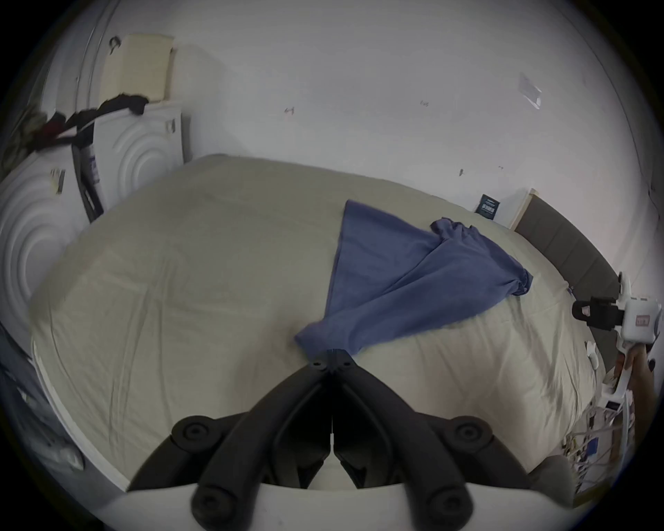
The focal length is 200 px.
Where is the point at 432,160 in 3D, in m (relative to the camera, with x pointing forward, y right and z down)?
(0.876, 0.538, -0.574)

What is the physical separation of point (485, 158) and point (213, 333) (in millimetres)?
1395

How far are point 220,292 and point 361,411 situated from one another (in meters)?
0.238

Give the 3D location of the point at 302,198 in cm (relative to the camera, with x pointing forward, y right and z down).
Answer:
(49.1, -7.7, -17.7)

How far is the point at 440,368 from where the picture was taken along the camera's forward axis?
217 mm

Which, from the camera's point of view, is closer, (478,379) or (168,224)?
(478,379)

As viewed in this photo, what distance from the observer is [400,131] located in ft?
2.630

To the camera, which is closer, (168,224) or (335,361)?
(335,361)

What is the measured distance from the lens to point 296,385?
0.243ft

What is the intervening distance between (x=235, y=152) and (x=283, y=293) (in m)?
1.059

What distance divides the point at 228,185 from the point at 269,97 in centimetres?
66.1

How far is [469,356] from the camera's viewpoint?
0.234 meters

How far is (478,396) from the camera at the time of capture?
0.185m

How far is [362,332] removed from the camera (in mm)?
236

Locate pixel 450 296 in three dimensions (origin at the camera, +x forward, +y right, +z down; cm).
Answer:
(30.8, 20.9, 5.3)

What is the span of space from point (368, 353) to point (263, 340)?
125mm

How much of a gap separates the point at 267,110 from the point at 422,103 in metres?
0.783

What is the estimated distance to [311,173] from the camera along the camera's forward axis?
0.696 m

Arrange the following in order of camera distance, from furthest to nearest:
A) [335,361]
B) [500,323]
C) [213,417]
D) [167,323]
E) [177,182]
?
[177,182] → [500,323] → [167,323] → [213,417] → [335,361]

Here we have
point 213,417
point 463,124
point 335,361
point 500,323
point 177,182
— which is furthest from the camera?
point 463,124

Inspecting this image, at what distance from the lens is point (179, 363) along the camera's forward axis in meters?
0.155

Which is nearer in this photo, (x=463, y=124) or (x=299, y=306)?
(x=299, y=306)

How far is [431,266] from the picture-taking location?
0.356 metres
